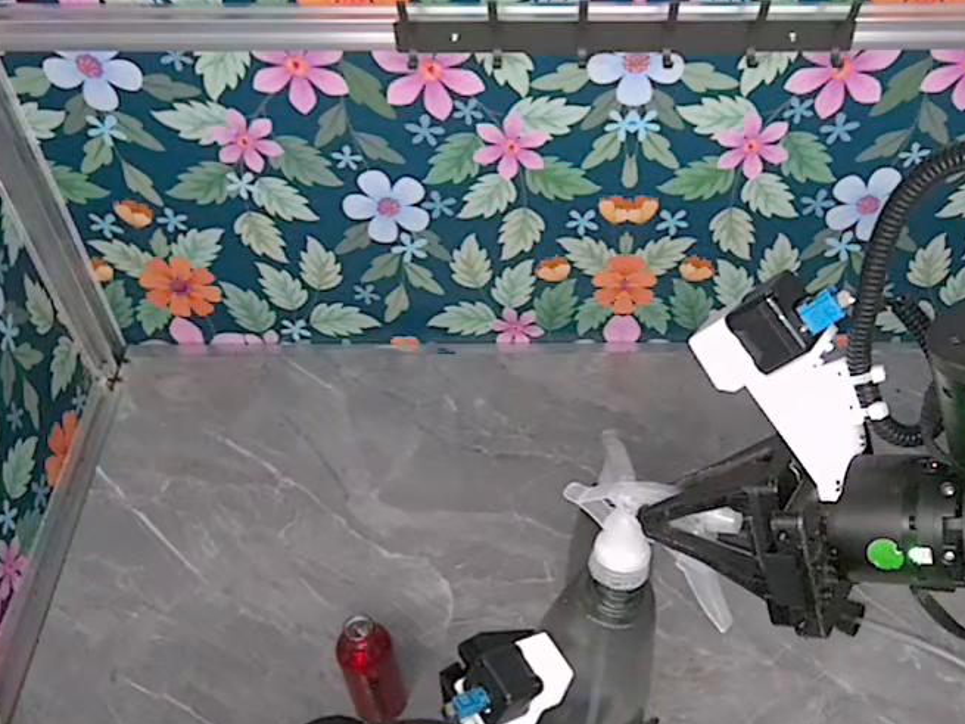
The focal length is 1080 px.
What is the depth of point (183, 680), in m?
0.980
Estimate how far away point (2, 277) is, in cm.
107.6
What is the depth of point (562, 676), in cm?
57.5
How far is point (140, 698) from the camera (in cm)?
96.8
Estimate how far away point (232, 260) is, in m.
1.167
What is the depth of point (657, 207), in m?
1.126
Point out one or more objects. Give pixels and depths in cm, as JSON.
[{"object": "small red object", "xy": [367, 651], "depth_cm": 88.0}]
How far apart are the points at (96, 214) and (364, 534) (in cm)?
44.3
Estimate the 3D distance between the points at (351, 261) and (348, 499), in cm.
26.1
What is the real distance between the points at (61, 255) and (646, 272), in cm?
62.0
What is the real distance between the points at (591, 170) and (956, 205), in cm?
38.5
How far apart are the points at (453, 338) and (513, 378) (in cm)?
9.3
